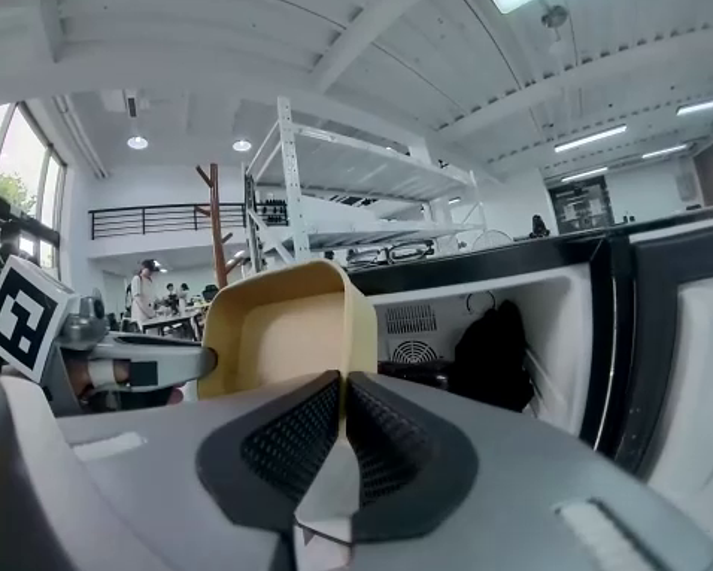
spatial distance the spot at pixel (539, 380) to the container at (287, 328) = 0.284 m.
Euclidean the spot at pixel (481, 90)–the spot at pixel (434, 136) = 0.874 m.
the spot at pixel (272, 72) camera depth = 1.190 m.
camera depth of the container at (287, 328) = 0.170 m.
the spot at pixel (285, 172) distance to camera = 0.755 m.
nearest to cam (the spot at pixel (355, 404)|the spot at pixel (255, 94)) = The spot at pixel (355, 404).
